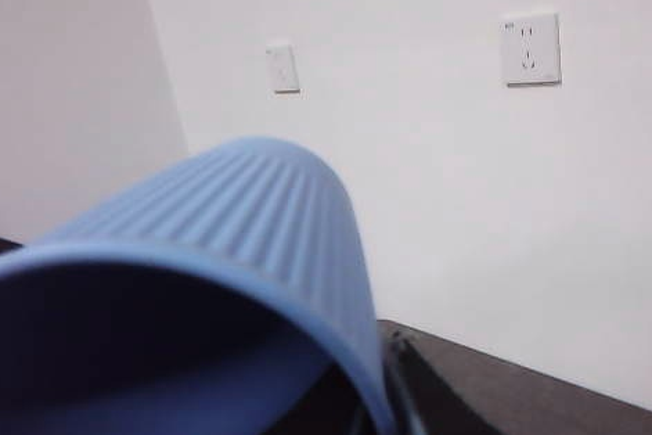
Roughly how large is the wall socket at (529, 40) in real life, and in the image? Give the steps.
True size: about 8.3 cm
Edge pixels: (528, 16), (532, 84)
Size in pixels = sqrt((532 - 528)^2 + (84 - 16)^2) = 68 px
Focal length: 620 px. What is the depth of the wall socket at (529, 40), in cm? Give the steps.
Distance from the camera = focal length * true size / size in pixels = 620 * 8.3 / 68 = 75.7 cm
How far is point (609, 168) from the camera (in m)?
0.780
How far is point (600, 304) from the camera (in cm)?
86.4
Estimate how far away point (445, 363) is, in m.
1.043
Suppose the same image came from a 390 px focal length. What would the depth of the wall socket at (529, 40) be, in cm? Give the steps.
Distance from the camera = focal length * true size / size in pixels = 390 * 8.3 / 68 = 47.6 cm
